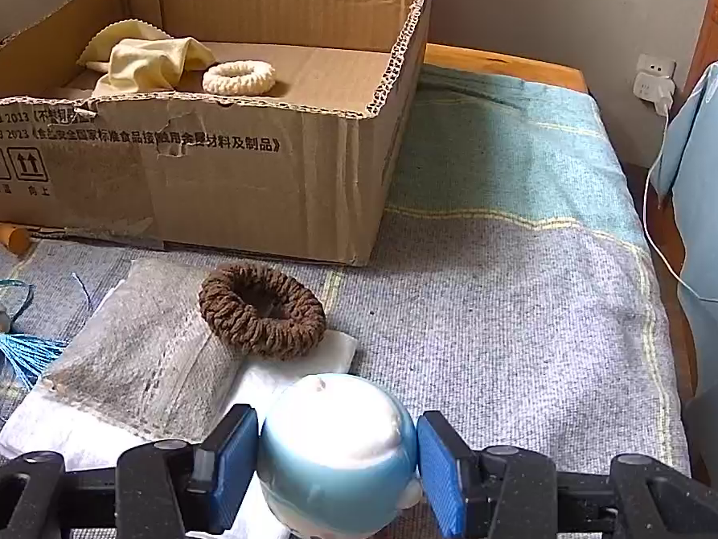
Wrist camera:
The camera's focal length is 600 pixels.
So how far away from us is the round blue-and-white plush toy in this picture? No need to be exact. Spell it out.
Thirteen centimetres.

Order the cream scrunchie at pixel 235,77 and the cardboard box by distance to the camera: which is closest?
The cardboard box.

Please check if the brown scrunchie at pixel 258,309's width goes beyond 2 centimetres. Reply YES or NO.
YES.

Depth to the brown scrunchie at pixel 258,309, please. No need to be exact. Spell it out.
Twenty-three centimetres.

How far apart are the round blue-and-white plush toy at pixel 338,440 and the brown scrunchie at pixel 258,309 in real space, point to point? No need to be exact. Spell it out.
Eleven centimetres.

